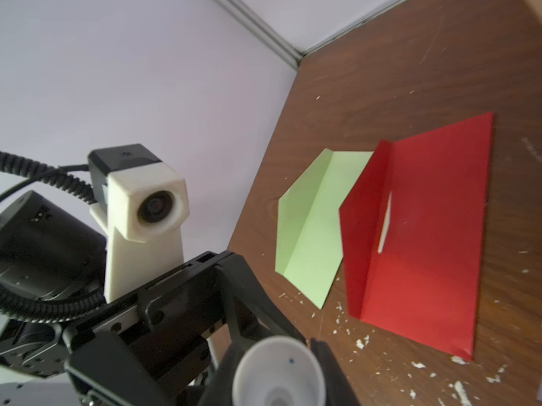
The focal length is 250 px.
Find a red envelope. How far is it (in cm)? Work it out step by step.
Pixel: (425, 241)
Edges: (401, 335), (419, 134)
Span in pixels = √((419 − 401)² + (335 − 134)²) = 202 px
Real span ≈ 24.3 cm
Depth = focal length × real span ÷ span in pixels = 250 × 24.3 ÷ 202 = 30.1 cm
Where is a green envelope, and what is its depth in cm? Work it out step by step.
Pixel: (315, 228)
Edges: (294, 285), (333, 151)
Span in pixels = √((333 − 294)² + (285 − 151)²) = 140 px
Real span ≈ 24.9 cm
Depth = focal length × real span ÷ span in pixels = 250 × 24.9 ÷ 140 = 44.5 cm
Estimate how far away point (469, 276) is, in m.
0.242
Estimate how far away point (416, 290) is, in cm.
27.7
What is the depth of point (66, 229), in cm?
16.7
